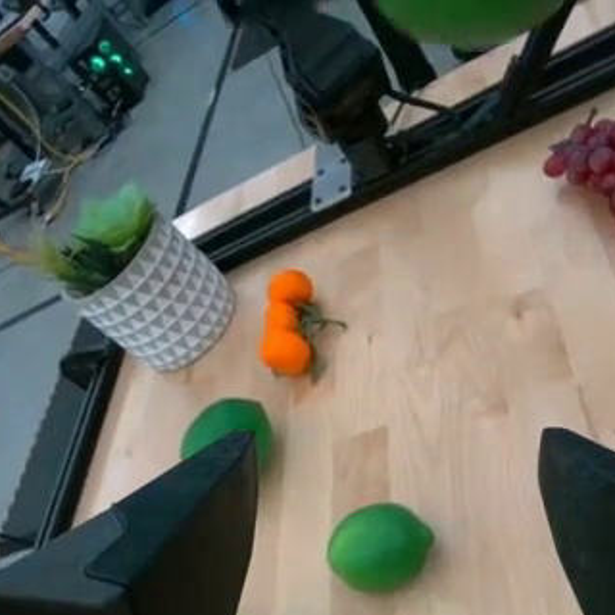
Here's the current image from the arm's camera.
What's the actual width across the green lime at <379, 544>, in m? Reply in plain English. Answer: The physical width of the green lime at <379, 544> comes out to 0.059 m.
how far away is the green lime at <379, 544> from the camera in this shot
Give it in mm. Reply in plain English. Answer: The distance between the lens and the green lime at <379, 544> is 374 mm.
